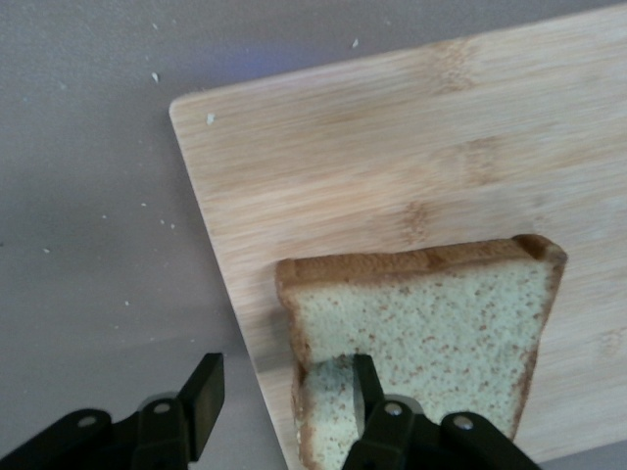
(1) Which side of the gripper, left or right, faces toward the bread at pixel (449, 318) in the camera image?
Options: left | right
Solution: right
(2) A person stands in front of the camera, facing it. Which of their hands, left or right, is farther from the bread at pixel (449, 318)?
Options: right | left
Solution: right
